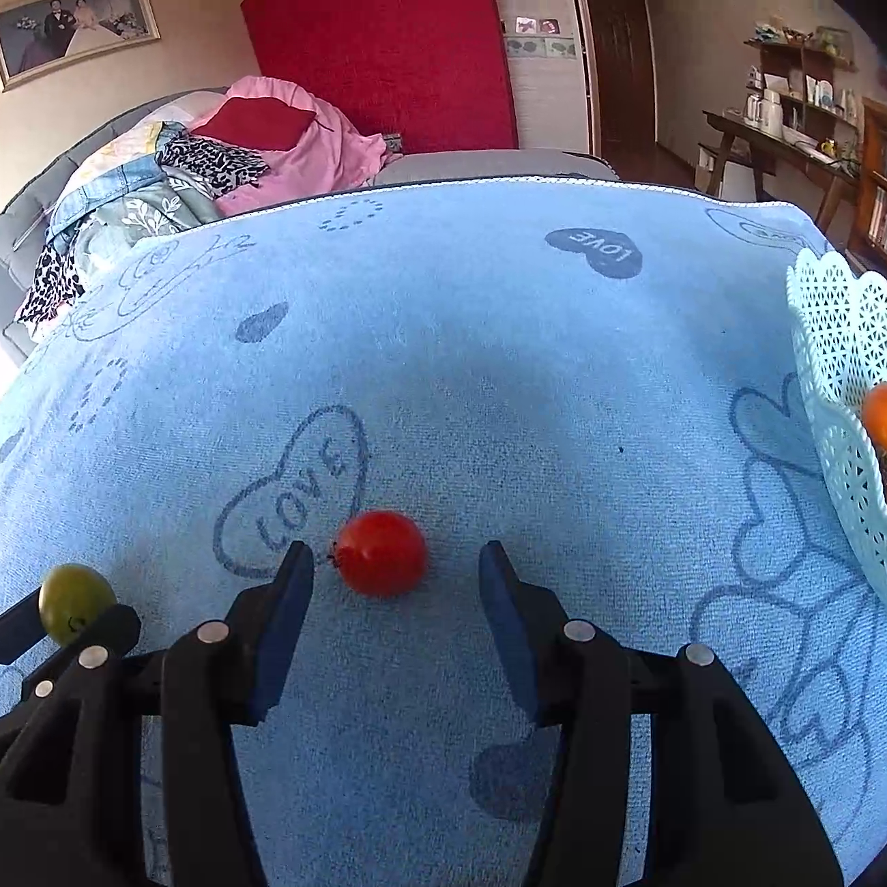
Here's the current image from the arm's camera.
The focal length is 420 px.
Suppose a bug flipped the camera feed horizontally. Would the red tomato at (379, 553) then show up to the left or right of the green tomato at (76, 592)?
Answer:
left
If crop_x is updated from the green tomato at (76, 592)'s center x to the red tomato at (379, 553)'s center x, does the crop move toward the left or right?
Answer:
right
